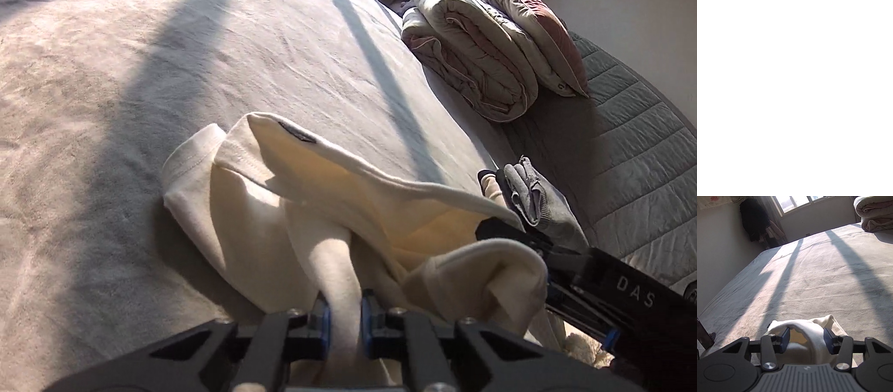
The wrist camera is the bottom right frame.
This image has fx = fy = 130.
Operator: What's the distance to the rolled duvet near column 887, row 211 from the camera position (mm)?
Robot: It's about 509 mm away.
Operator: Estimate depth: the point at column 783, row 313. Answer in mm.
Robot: It's roughly 374 mm from the lens.
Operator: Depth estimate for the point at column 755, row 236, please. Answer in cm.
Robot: Close to 223.8 cm.
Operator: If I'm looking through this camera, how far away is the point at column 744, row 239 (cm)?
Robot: Around 216.8 cm.
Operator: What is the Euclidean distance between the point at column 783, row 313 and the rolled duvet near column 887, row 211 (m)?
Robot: Somewhere around 0.883 m.
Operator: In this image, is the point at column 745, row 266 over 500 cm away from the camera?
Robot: Nope
